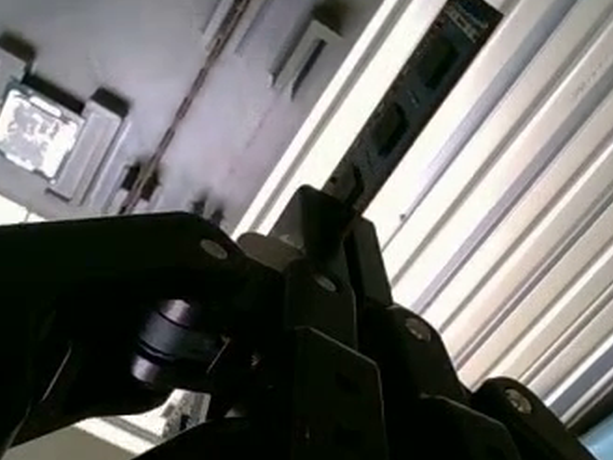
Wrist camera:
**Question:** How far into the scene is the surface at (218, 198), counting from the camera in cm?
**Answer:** Around 36.1 centimetres.

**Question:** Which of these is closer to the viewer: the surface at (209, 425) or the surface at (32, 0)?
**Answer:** The surface at (209, 425).

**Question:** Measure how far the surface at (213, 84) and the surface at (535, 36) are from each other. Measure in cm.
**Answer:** Around 14.5 centimetres.

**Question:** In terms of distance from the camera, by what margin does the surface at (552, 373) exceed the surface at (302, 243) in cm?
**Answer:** Around 27.6 centimetres.

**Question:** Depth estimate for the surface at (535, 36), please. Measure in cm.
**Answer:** Around 33.0 centimetres.

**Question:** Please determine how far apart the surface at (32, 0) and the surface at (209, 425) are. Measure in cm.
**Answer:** Around 28.5 centimetres.

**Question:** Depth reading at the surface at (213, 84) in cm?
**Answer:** Around 33.6 centimetres.

